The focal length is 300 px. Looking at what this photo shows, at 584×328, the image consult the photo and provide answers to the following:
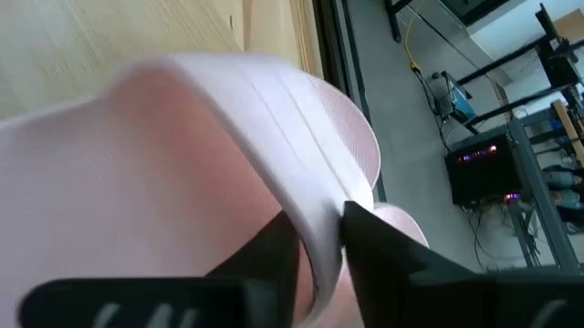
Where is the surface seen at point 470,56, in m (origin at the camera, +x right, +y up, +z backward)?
(2.569, 1.623, -4.382)

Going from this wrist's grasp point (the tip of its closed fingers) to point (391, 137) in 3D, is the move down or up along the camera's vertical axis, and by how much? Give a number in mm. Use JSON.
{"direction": "up", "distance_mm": 217}

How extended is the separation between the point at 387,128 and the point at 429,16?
248.0 cm

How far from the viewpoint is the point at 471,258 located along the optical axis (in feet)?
7.577

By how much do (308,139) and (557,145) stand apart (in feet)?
10.680

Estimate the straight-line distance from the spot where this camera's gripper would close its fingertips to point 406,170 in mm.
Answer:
2160

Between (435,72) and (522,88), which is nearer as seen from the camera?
(435,72)

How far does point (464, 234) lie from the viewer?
236.5cm

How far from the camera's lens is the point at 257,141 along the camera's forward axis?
0.089 meters

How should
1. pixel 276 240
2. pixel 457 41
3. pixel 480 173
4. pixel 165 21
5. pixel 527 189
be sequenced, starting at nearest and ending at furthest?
pixel 276 240 → pixel 165 21 → pixel 527 189 → pixel 480 173 → pixel 457 41

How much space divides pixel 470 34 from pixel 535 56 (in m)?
2.529

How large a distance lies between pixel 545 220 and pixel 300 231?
2.652 meters

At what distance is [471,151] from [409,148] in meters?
0.650

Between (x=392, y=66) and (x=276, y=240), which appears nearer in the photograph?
(x=276, y=240)

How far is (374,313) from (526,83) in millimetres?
5453

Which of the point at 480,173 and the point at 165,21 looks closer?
the point at 165,21

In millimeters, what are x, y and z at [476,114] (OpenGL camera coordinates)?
(1893, 532, -3117)

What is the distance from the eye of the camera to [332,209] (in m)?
0.099

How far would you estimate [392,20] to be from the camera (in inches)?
113.34

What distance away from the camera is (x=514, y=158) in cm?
222.8

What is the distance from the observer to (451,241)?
220.1cm

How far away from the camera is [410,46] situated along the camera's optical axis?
9.759ft

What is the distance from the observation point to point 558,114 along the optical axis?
2.282 m

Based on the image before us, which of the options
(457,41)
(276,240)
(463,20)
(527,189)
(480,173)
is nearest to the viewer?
(276,240)

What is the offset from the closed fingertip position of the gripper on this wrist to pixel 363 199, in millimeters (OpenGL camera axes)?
(16, 4, -9)

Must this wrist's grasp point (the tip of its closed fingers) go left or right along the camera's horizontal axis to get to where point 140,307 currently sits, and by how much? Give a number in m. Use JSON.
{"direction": "left", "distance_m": 0.029}

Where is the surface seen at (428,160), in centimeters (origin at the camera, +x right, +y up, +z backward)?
(105.9, 2.9, -240.4)
